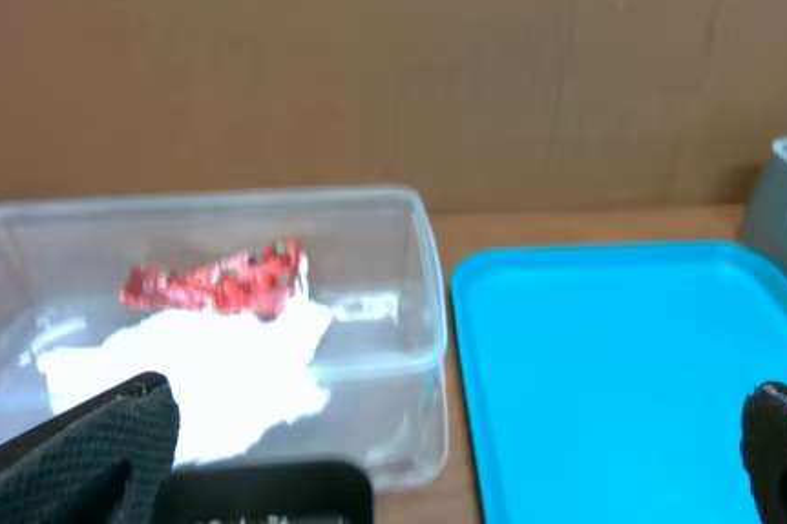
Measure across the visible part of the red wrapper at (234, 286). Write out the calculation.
Real size ≈ 12.2 cm
Edge pixels: (130, 306), (298, 274)
Size in the image = √((298 − 130)² + (306 − 274)²) = 171 px
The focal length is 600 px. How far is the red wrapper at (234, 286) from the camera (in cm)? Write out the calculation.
Distance = focal length × real size / size in the image = 600 × 12.2 / 171 = 42.8 cm
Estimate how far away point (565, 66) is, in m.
0.57
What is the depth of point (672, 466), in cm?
38.1
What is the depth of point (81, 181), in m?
0.58
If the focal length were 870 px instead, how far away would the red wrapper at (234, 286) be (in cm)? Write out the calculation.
Distance = focal length × real size / size in the image = 870 × 12.2 / 171 = 62.1 cm
